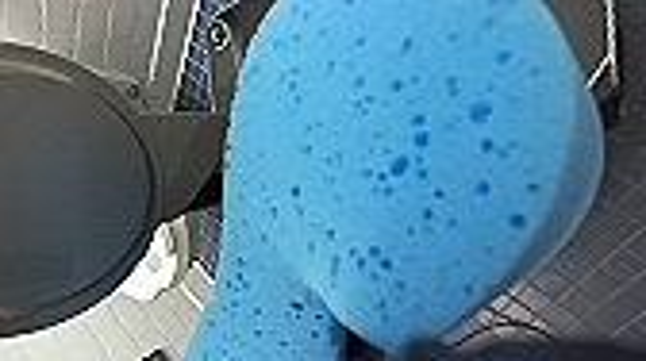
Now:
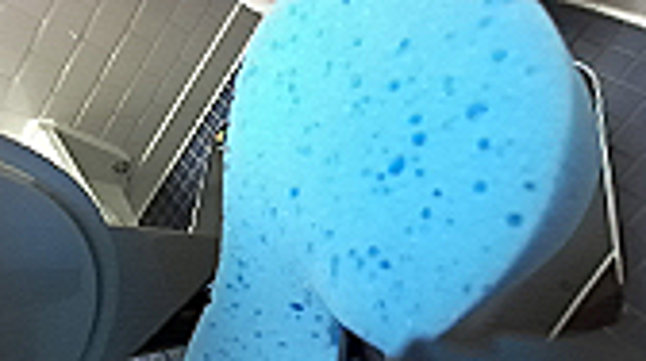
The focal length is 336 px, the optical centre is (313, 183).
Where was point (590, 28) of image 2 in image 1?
out of view
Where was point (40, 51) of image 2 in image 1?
out of view
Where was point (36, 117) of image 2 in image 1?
hidden
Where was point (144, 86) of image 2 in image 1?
[124, 0]
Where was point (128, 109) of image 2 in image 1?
[118, 31]
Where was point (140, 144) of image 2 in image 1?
[142, 64]
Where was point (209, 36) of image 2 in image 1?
out of view
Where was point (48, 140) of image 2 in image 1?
hidden
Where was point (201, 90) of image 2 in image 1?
out of view
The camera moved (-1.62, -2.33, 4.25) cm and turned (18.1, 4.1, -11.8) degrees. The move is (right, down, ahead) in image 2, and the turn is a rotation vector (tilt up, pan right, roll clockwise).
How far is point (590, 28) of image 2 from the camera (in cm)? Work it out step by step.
In image 1: out of view, so can't triangulate
Depth by eye ~ 61.8 cm
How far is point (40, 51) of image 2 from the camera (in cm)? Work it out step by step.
In image 1: out of view, so can't triangulate
Depth by eye ~ 88.2 cm
